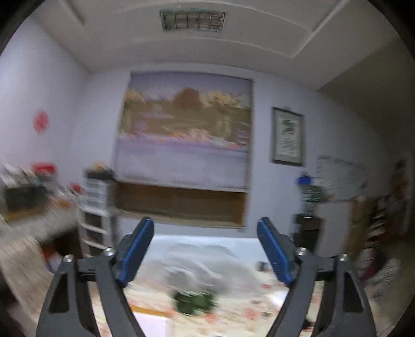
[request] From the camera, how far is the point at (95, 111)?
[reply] 159.1 centimetres.
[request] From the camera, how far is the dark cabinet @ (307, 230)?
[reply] 149.6 centimetres.
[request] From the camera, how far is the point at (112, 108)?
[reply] 160.8 centimetres.
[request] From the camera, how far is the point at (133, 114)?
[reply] 162.6 centimetres.
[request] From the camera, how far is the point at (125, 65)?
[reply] 161.1 centimetres.
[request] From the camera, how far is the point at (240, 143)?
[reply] 170.7 centimetres.
